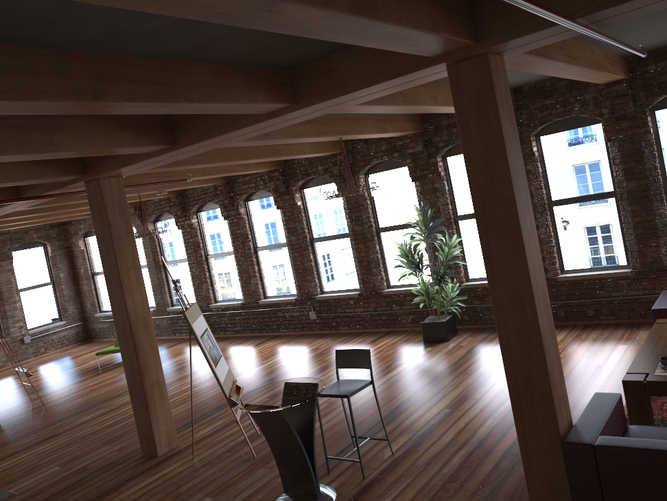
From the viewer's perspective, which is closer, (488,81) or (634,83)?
(488,81)

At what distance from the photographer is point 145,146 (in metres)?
5.20

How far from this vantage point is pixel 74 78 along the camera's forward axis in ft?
10.2

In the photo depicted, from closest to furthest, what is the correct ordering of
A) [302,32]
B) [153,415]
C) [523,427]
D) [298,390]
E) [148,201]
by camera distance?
[302,32], [523,427], [298,390], [153,415], [148,201]

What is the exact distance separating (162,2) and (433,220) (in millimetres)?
6915

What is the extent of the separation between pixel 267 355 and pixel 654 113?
6850 millimetres

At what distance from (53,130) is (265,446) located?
3748mm

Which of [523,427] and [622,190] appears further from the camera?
[622,190]

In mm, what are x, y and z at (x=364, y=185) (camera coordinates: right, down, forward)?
(384, -794, 7448)

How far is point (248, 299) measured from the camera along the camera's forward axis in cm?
1230

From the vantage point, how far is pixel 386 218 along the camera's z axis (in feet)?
33.8

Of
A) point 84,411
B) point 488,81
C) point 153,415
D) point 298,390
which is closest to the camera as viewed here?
point 488,81

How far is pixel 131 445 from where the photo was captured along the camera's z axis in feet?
23.8

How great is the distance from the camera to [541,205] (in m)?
8.58

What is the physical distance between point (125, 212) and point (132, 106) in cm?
340

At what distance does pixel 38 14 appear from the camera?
8.42 ft

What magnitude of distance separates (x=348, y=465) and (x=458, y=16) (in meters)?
3.93

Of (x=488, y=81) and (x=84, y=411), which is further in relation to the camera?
(x=84, y=411)

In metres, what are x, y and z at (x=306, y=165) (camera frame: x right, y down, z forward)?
(-0.48, -1.51, 10.78)

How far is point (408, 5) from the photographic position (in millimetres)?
3008

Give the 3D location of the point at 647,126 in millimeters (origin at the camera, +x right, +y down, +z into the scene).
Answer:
(3918, -1551, 7544)

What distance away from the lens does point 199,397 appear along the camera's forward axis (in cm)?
870

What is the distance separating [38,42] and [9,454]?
668 centimetres
